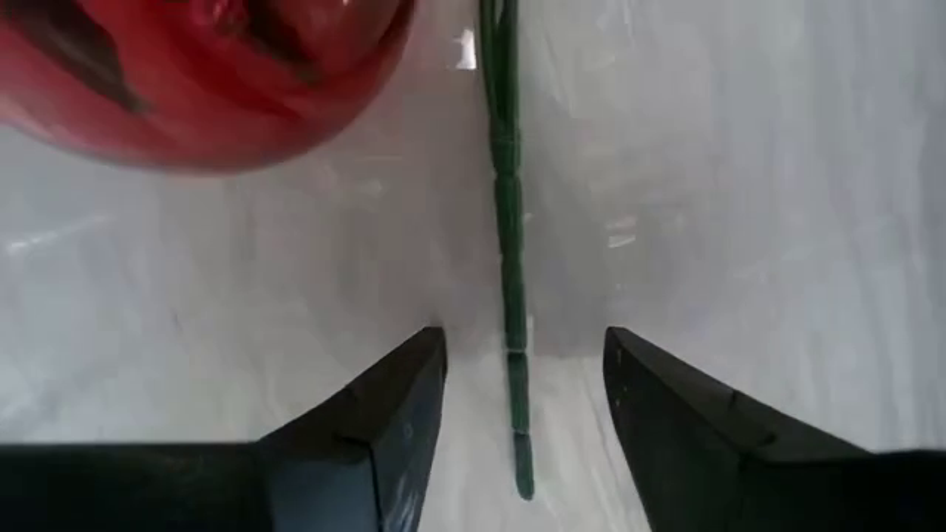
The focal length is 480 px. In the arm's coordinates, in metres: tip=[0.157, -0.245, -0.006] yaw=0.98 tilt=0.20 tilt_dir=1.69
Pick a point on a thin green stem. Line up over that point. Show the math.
Thin green stem: at (509, 222)
Spot straight below the gripper: (522, 343)
Error right in the image ≈ -0.004 m
Error up in the image ≈ 0.029 m
Image right, in the arm's axes = (cos(yaw), sin(yaw)) = (cos(0.98), sin(0.98)) = (0.557, 0.830)
Image up, in the arm's axes = (-sin(yaw), cos(yaw)) = (-0.830, 0.557)
Move = error right × image right + error up × image up = -0.004 × (0.557, 0.830) + 0.029 × (-0.830, 0.557) = (-0.026, 0.013) m
Goal = tip + move = (0.157, -0.245) + (-0.026, 0.013) = (0.131, -0.232) m
Distance to move = √((-0.026)² + 0.013²) = 0.029 m
Already lined up (within 0.02 m)? 0.029 ≥ 0.02, so no
